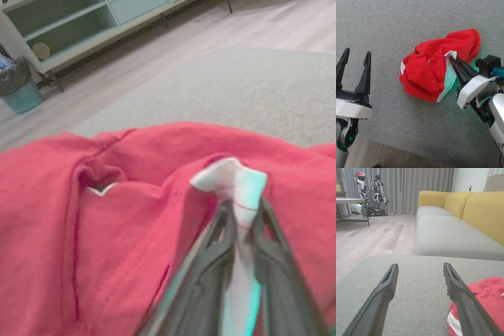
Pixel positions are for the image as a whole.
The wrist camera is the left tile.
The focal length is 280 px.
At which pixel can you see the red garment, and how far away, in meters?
(22, 224), 0.110 meters

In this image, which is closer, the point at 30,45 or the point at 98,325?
the point at 98,325

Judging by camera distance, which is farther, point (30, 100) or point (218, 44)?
point (30, 100)

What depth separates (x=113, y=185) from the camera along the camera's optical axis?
4.88 inches

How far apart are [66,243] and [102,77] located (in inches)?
77.85

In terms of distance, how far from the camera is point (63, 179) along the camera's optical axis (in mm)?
117

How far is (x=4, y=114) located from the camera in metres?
2.058

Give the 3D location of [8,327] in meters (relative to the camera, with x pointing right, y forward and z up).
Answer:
(-0.051, 0.099, -0.052)

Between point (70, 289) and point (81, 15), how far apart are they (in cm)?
217.4

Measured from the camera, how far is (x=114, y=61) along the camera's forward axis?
214.1 cm

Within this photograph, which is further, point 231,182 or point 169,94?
point 169,94

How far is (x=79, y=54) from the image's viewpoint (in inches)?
79.59

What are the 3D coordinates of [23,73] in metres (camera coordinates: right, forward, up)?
(-0.806, 1.851, 0.538)

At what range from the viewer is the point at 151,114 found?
34.6 cm

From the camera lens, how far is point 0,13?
5.711ft

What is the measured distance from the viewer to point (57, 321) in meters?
0.097

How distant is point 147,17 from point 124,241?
223.4 centimetres

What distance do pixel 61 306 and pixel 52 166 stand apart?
53 mm
